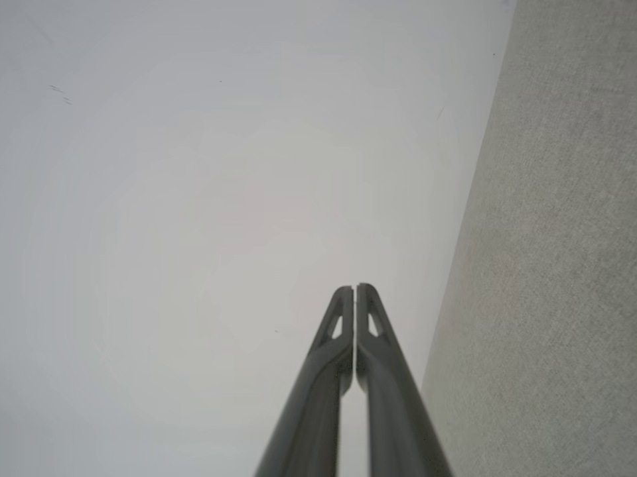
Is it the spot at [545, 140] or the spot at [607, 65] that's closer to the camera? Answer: The spot at [607, 65]
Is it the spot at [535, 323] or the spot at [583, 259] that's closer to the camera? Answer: The spot at [583, 259]
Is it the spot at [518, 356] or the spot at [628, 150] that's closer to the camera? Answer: The spot at [628, 150]
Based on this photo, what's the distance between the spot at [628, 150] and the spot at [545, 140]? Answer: 3.2 in
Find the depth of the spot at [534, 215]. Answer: 9.2 in
